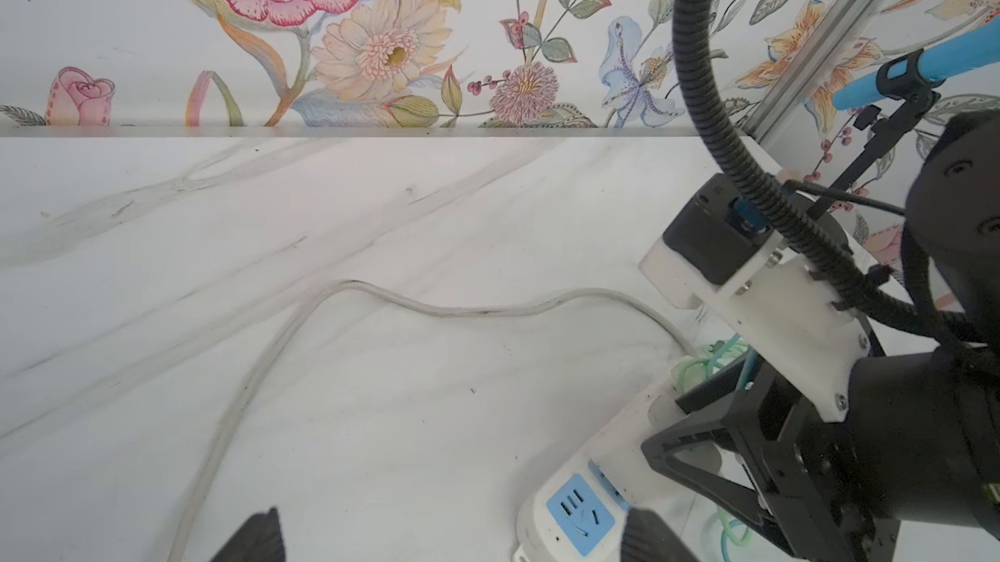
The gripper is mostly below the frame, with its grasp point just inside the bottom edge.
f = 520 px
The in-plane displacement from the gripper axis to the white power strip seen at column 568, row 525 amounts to 66 millimetres to the right and 185 millimetres down.
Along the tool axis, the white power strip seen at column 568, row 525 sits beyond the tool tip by 141 millimetres.
